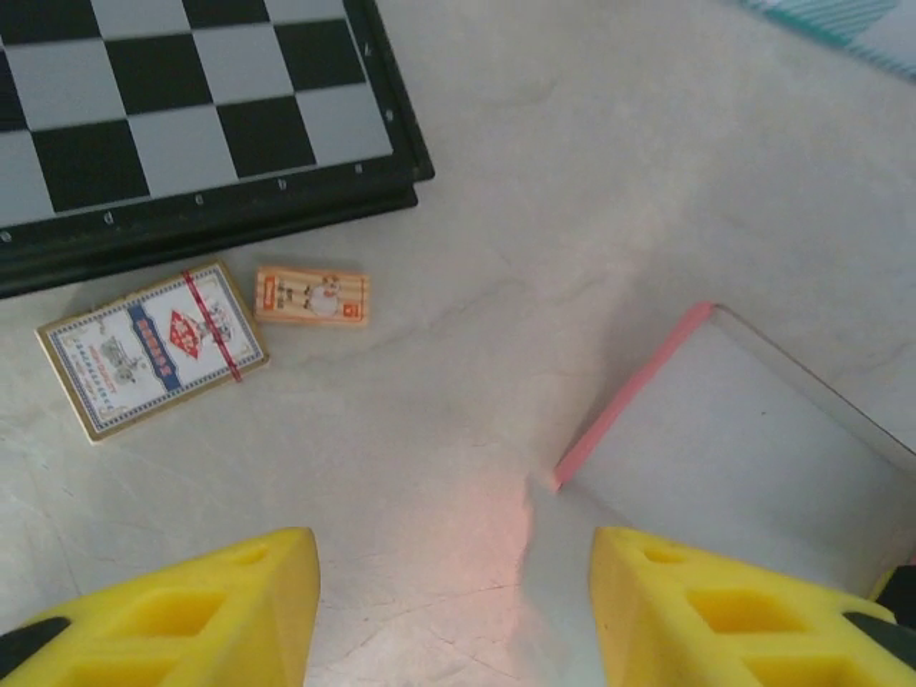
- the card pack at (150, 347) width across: 5.8 centimeters
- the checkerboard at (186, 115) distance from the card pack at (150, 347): 11.3 centimeters
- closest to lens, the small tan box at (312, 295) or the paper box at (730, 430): the small tan box
